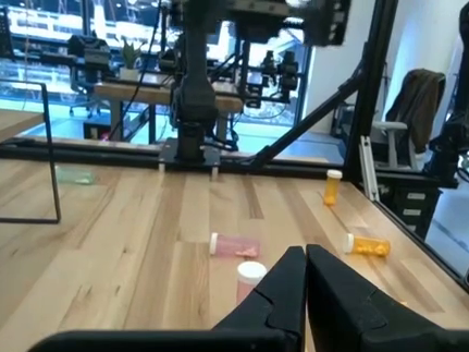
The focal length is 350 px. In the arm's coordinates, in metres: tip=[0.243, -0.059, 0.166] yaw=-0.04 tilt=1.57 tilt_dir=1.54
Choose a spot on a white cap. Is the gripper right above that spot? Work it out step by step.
White cap: at (251, 270)
Where the gripper would land: below the picture
Gap right in the picture ≈ -0.013 m
Gap up in the picture ≈ 0.184 m
Picture right, in the arm's axes = (cos(yaw), sin(yaw)) = (cos(-0.04), sin(-0.04)) = (0.999, -0.040)
Picture up, in the arm's axes = (-sin(yaw), cos(yaw)) = (0.040, 0.999)
Move = gap right × picture right + gap up × picture up = -0.013 × (0.999, -0.040) + 0.184 × (0.040, 0.999) = (-0.006, 0.184) m
New position = tip + move = (0.243, -0.059) + (-0.006, 0.184) = (0.237, 0.125) m
Length of the move = √((-0.006)² + 0.184²) = 0.184 m
Lined up (within 0.02 m)? 0.184 ≥ 0.02, so no
